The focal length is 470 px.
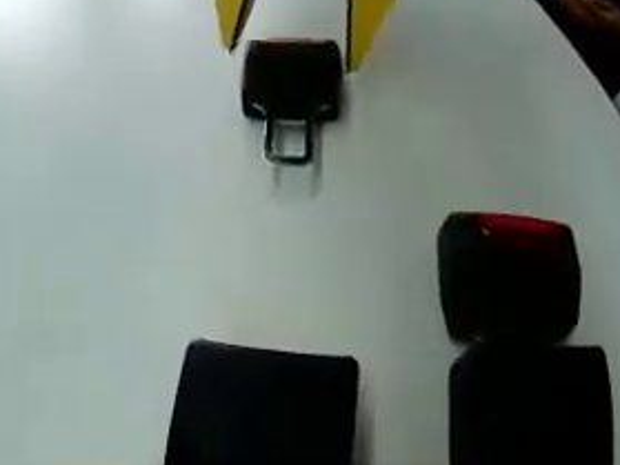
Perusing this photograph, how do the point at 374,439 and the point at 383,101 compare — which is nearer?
the point at 374,439

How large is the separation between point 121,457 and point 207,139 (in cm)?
14.4

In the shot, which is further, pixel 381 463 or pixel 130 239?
pixel 130 239

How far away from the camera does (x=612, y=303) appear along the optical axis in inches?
6.76

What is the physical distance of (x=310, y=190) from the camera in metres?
0.20

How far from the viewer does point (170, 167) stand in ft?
0.66

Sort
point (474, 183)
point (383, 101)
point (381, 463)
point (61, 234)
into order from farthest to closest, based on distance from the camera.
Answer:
point (383, 101)
point (474, 183)
point (61, 234)
point (381, 463)

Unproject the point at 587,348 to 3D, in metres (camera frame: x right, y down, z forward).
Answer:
(0.088, 0.034, 0.126)

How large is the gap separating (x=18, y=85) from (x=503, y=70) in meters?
0.30

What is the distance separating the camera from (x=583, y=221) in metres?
0.20

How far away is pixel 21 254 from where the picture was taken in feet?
0.56

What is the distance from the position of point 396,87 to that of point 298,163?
0.266ft

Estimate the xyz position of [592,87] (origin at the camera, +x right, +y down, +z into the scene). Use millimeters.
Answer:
(191, -97, 264)

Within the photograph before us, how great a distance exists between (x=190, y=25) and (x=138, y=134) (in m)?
0.11

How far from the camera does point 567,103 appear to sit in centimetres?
25.0

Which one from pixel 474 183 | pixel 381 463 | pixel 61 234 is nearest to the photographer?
pixel 381 463

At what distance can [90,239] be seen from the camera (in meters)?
0.18

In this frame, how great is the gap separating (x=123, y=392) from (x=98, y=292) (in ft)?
0.14

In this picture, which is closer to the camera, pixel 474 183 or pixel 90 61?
pixel 474 183

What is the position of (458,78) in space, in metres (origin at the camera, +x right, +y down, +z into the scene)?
(0.088, -0.088, 0.253)

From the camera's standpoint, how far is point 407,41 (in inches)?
10.77

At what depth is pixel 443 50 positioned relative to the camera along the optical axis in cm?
27.1

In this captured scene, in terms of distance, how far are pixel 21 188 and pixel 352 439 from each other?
0.607 feet
